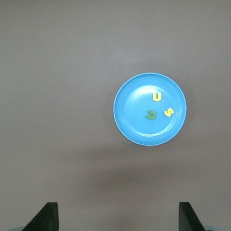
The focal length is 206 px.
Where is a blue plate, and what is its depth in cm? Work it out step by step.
Location: (133, 124)
Edges: (113, 109), (186, 109)
Apparent span = 186 - 113 = 73 px
Real span ≈ 19.9 cm
Distance = focal length · real span / apparent span = 206 · 19.9 / 73 = 56.2 cm
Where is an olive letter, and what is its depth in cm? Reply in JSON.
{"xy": [150, 114], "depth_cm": 57.2}
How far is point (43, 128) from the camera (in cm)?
58.4
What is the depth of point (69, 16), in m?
0.538
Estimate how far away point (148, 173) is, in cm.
60.7
